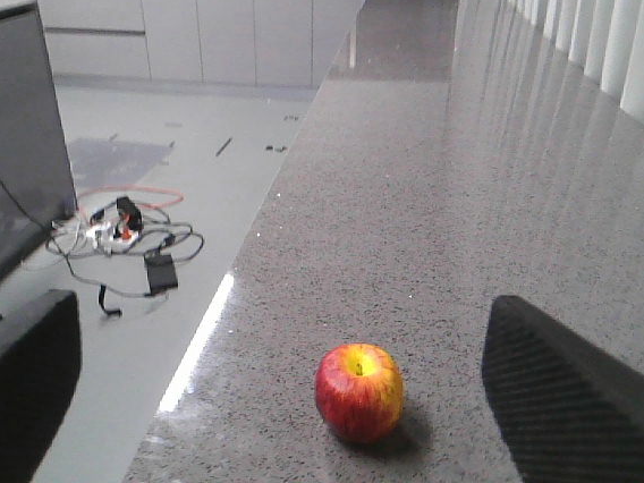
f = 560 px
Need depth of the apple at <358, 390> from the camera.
42.8 cm
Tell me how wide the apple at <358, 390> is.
6.9 cm
